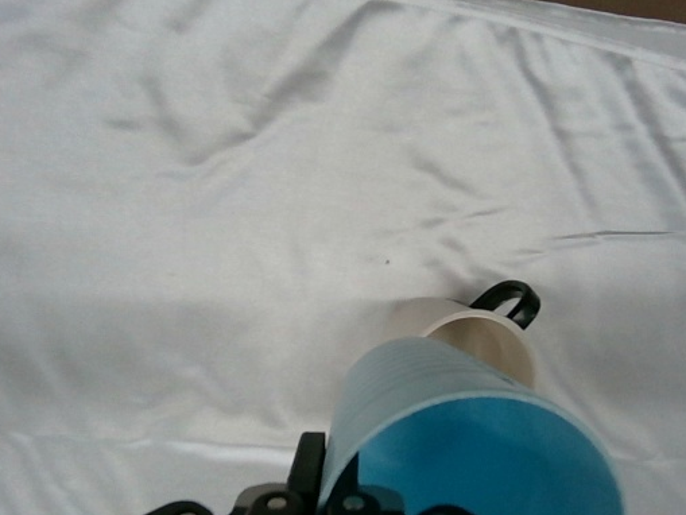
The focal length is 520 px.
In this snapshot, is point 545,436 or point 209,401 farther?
point 209,401

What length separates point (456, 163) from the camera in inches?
15.72

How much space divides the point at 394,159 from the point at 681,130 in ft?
0.803

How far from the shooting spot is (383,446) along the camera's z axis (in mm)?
205

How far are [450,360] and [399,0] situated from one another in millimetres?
315

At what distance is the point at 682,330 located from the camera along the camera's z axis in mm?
436

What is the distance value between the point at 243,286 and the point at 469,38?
250mm

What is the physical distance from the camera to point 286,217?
38.5cm

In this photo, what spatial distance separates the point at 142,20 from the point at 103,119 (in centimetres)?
7.1

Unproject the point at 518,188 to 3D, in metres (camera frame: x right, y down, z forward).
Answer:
(0.137, -0.054, 0.407)

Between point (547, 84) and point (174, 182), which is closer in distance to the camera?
point (174, 182)

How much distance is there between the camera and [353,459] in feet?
0.443

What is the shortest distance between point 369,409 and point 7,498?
0.366 metres

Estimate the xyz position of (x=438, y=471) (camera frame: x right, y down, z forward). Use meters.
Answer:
(0.037, 0.083, 0.198)

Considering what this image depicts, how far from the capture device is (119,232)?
0.370m

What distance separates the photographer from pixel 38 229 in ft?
1.193

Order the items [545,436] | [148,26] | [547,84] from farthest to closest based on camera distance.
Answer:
[547,84] > [148,26] > [545,436]

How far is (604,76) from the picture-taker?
41.1cm

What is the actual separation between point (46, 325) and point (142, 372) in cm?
7.2

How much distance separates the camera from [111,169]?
367 millimetres

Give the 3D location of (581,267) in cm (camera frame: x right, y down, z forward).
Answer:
(19.5, 0.8, 41.9)

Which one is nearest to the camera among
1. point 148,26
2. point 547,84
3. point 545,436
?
point 545,436
